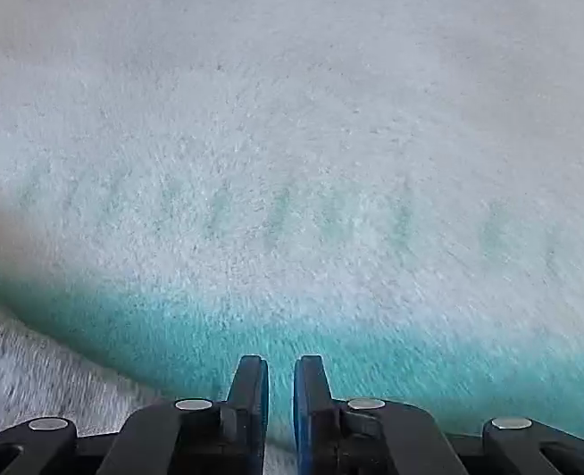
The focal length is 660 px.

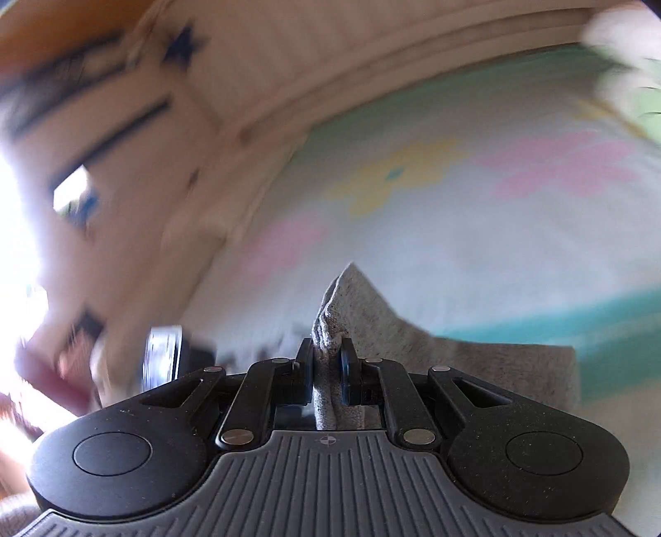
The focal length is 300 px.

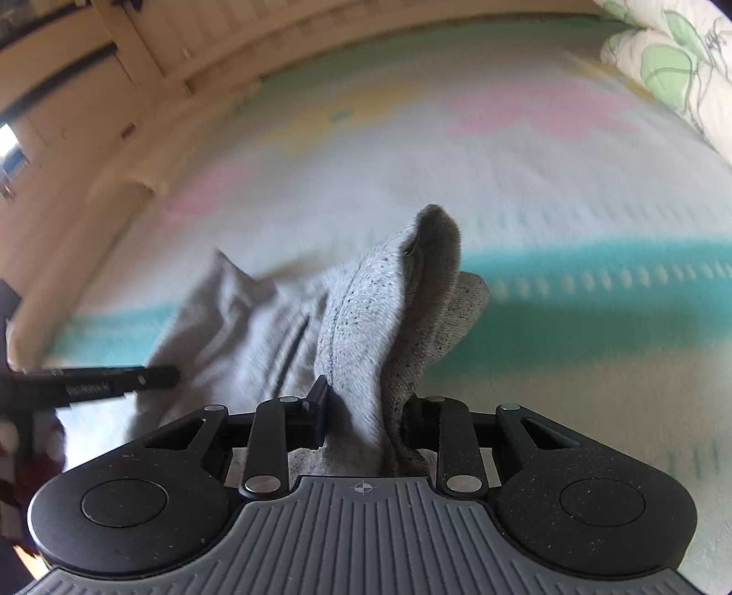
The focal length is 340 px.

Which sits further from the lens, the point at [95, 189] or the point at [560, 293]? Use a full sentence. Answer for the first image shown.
Depth comparison of the point at [560, 293] and the point at [95, 189]: the farther is the point at [95, 189].
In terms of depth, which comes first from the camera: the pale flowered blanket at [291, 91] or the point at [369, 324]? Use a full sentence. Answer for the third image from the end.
From the camera's viewpoint, the closer of the pale flowered blanket at [291, 91] and the point at [369, 324] is the point at [369, 324].
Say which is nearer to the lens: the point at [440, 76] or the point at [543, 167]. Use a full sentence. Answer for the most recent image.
The point at [440, 76] and the point at [543, 167] differ in depth, and the closer of them is the point at [543, 167].
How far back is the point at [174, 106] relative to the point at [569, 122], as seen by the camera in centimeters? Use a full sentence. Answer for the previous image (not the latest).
Relative to the camera, the point at [174, 106] is deeper than the point at [569, 122] by 73.7 cm.
